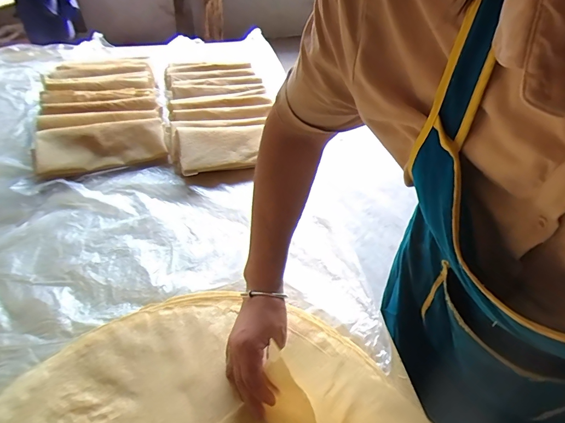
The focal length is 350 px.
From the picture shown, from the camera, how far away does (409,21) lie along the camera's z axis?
9.14 inches

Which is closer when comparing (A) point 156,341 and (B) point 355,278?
(A) point 156,341

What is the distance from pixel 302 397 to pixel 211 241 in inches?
12.87

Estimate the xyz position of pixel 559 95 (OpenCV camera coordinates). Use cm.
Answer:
(12.2, -5.1, 15.4)

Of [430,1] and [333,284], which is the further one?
[333,284]

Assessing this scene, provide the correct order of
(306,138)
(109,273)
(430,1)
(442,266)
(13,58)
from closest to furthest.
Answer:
(430,1)
(306,138)
(442,266)
(109,273)
(13,58)

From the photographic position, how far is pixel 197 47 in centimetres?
132.6

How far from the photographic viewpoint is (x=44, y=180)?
736 millimetres

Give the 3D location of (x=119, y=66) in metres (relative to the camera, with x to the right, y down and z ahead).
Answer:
(-0.501, -0.447, 1.073)

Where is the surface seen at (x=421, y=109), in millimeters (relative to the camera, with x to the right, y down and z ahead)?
(102, -75, 255)

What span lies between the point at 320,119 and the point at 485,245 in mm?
201

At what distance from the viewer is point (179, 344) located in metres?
0.494

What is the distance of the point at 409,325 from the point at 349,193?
4.416ft

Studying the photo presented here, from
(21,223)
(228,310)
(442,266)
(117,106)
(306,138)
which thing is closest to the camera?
(306,138)

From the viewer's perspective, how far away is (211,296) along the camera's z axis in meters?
0.557

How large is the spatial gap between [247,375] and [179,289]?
0.219 m

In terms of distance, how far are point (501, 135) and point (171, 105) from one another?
84.0 cm

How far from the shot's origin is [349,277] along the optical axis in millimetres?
593

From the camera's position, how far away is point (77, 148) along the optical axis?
0.759 meters

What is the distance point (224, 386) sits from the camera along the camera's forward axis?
1.516 feet

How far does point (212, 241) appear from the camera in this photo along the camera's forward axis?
0.655 meters

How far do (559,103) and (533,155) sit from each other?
0.149 feet

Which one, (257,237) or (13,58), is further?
(13,58)
